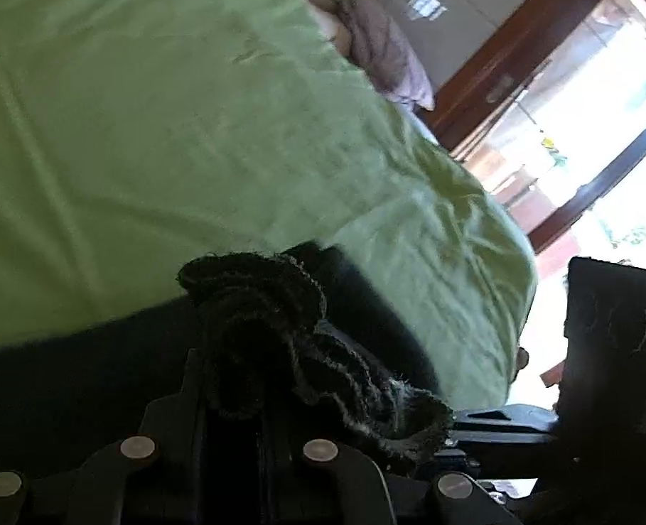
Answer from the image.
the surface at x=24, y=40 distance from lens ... 195 millimeters
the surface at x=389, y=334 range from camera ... 185 millimeters
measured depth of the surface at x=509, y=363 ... 394 millimeters
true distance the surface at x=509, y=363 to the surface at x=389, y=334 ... 269 millimeters
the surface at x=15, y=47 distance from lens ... 188 millimeters
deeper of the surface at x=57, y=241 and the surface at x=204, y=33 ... the surface at x=204, y=33
